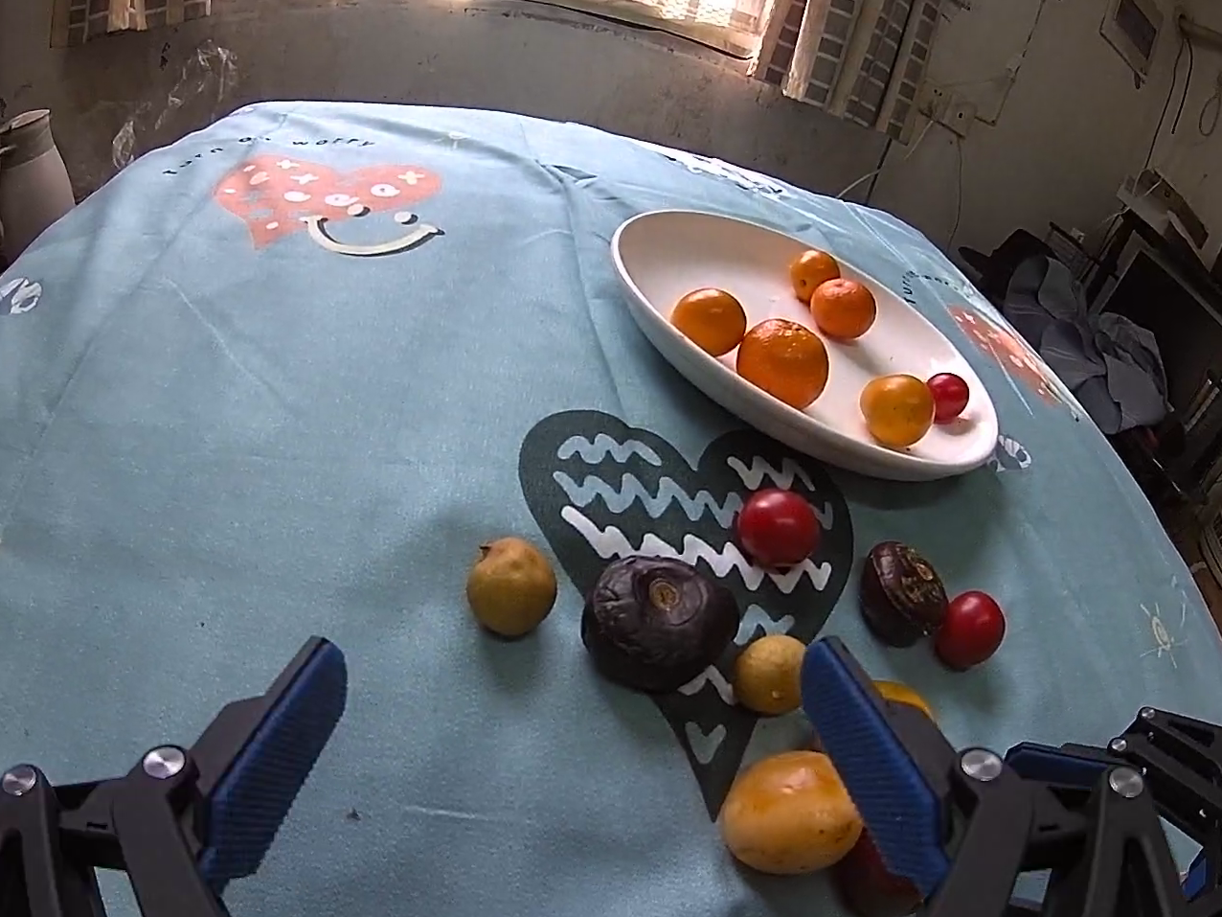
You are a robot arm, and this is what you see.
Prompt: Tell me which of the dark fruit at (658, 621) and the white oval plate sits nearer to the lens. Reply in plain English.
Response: Checking the dark fruit at (658, 621) against the white oval plate, the one with less depth is the dark fruit.

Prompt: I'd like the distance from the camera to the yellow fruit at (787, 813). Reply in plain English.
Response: The yellow fruit at (787, 813) has a depth from the camera of 4.8 inches.

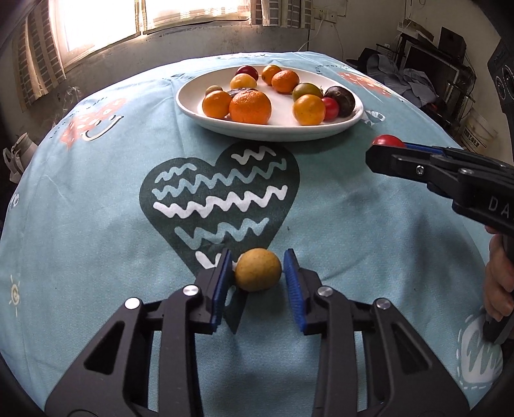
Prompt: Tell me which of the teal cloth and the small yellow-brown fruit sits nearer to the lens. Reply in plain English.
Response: Checking the teal cloth against the small yellow-brown fruit, the one with less depth is the small yellow-brown fruit.

